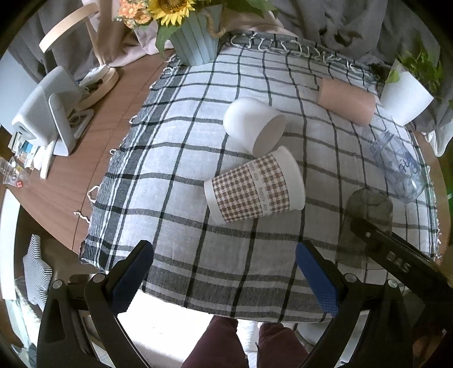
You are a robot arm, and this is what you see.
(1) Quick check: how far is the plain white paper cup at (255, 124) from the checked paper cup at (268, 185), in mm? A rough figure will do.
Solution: 76
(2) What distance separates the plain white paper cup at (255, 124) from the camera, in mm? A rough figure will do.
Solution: 184
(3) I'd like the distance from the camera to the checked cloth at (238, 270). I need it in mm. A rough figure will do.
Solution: 187
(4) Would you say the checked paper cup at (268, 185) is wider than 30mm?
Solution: Yes.
